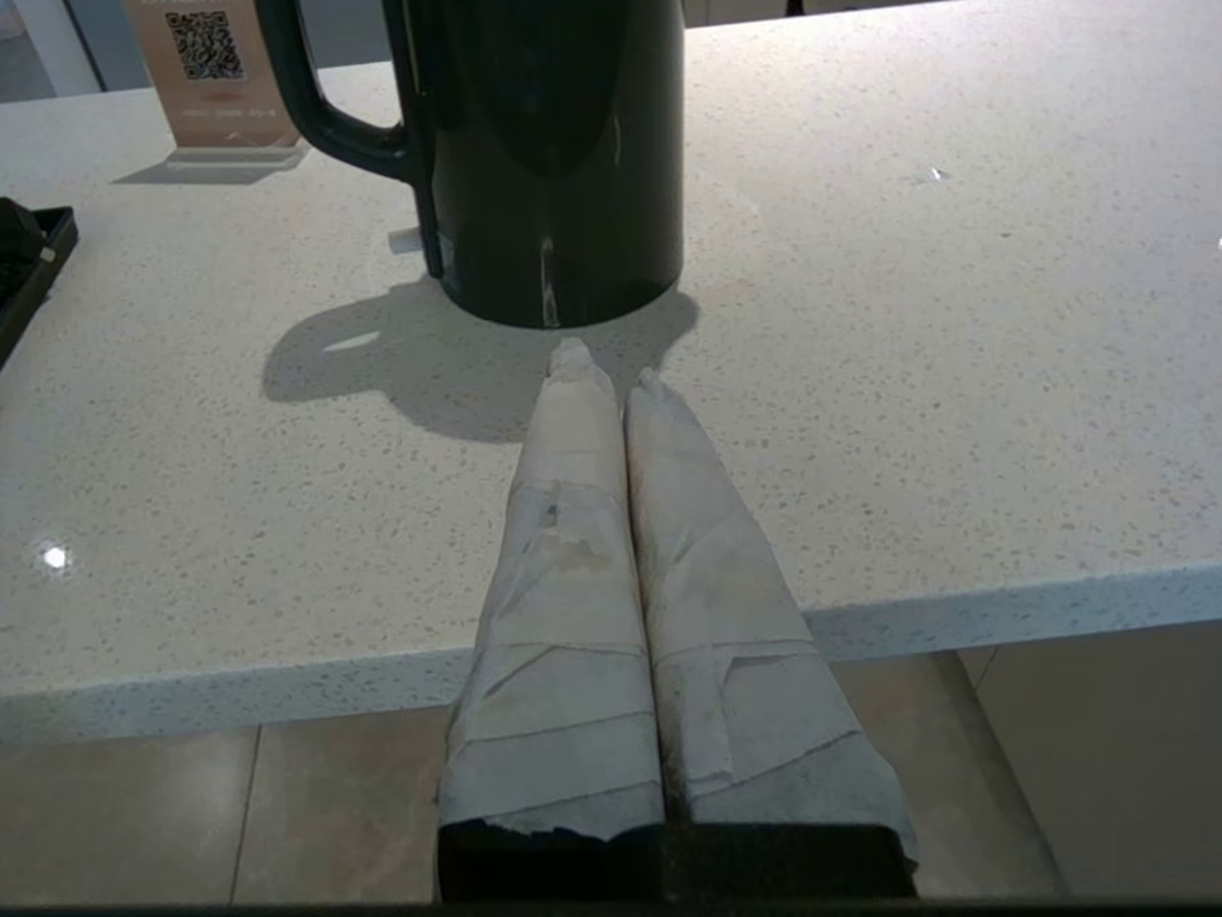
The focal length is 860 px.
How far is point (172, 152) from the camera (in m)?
0.64
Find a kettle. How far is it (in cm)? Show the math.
Pixel: (542, 139)
Opposite edges: (326, 154), (683, 154)
Size in pixels = 683 − 326 = 357 px
True size ≈ 17.2 cm
Depth = focal length × true size / size in pixels = 860 × 17.2 / 357 = 41.4 cm
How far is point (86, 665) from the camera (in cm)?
31.9
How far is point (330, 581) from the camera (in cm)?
33.7
